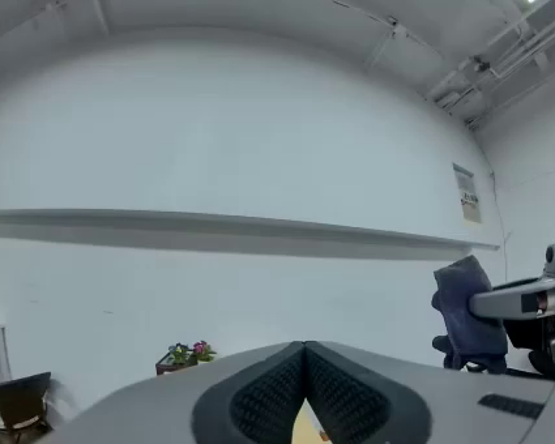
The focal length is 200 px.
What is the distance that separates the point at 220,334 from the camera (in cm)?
88.2

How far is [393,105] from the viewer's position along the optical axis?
4.508 ft

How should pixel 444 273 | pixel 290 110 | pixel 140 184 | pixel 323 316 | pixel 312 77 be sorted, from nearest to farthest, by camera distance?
pixel 444 273 < pixel 140 184 < pixel 323 316 < pixel 290 110 < pixel 312 77

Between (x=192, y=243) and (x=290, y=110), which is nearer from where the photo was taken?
(x=192, y=243)

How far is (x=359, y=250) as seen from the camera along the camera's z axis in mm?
1138

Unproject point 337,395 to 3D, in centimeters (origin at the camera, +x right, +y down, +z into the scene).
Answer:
(2.5, 7.7, 6.6)

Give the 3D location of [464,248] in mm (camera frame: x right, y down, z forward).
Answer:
(1701, 198, 1336)

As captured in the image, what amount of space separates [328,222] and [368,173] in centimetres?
44.4

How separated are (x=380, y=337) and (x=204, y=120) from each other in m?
1.640

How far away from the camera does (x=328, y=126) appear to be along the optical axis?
3.728ft

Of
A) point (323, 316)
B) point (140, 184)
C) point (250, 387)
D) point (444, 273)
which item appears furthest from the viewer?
point (323, 316)

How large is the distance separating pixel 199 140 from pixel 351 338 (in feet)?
4.519

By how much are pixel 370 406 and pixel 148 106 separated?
1.397 m

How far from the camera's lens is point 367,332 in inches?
39.85

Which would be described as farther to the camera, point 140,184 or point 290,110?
point 290,110

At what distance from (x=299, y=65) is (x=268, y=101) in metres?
0.491

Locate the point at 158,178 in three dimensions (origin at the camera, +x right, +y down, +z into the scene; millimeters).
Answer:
(-555, -213, 873)

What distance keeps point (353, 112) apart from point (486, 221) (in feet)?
5.523

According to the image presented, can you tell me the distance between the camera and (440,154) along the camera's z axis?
135.5 centimetres

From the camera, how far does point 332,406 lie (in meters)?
0.067

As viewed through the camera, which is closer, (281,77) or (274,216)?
(274,216)

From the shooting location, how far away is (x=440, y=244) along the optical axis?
51.10 inches

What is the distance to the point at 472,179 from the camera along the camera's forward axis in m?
1.436
